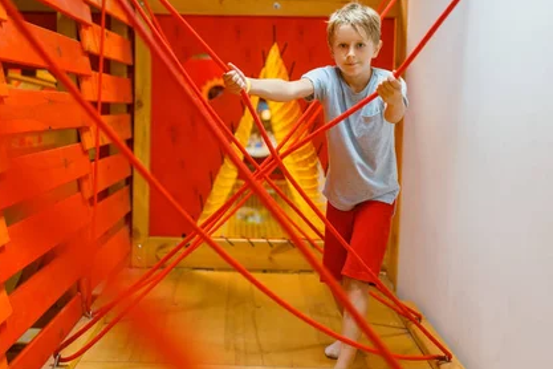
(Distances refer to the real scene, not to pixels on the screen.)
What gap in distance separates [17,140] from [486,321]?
5.13 feet

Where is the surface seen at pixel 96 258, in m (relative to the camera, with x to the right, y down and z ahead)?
(-0.60, 0.25, 1.99)

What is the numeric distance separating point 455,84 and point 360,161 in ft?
1.25

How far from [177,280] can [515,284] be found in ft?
4.34

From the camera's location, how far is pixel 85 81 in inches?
68.2

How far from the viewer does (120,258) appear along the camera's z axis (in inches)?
89.4

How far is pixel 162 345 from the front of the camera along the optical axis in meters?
0.80

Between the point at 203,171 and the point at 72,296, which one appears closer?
the point at 72,296

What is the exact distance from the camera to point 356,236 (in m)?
1.54

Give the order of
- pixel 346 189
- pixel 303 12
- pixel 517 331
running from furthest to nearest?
pixel 303 12 → pixel 346 189 → pixel 517 331

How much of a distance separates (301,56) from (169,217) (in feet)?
2.74

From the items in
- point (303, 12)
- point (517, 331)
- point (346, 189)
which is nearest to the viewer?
point (517, 331)

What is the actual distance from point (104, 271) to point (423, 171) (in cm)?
116

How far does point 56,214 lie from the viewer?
1.54m

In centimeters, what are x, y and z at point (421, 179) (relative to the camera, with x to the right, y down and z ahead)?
(47, -2, 201)

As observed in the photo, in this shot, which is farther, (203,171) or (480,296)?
(203,171)

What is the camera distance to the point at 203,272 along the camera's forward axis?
239 centimetres

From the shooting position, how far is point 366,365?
164cm

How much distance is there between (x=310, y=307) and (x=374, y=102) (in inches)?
32.3

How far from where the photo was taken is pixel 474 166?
1.53 meters

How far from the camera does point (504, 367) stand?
1.34 meters

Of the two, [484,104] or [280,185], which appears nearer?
[484,104]

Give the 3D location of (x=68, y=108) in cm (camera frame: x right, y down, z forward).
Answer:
(-57, -21, 162)
